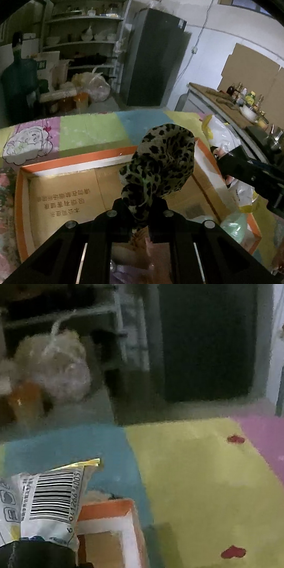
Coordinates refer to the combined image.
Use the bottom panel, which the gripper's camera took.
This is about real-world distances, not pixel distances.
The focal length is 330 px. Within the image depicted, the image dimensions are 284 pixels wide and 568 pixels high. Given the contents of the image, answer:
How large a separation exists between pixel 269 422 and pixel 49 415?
0.703m

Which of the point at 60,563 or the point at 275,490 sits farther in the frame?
the point at 275,490

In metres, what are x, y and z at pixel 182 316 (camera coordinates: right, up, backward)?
(0.248, 0.588, -1.710)

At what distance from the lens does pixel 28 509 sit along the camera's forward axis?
0.367 feet

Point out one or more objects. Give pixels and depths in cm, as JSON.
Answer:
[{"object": "pastel patchwork cover", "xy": [222, 507], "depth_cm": 26.1}, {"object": "white-and-yellow snack packet", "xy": [37, 512], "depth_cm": 11.1}]

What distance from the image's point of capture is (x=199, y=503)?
26.4cm

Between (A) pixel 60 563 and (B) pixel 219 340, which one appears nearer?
(A) pixel 60 563

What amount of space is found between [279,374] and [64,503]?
2.092 meters

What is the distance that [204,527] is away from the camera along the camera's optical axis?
0.244 m

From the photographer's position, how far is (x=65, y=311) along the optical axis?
5.707ft

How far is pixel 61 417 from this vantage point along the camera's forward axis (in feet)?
3.025

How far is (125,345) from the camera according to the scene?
1985 mm

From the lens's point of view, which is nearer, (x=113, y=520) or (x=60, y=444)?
(x=113, y=520)

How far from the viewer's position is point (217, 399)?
2.069 meters

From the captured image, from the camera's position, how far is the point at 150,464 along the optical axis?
30.6 centimetres

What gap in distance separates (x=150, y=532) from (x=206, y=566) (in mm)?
51

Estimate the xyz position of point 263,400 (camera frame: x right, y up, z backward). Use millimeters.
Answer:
(830, 192, -2087)

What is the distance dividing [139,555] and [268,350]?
6.851 ft
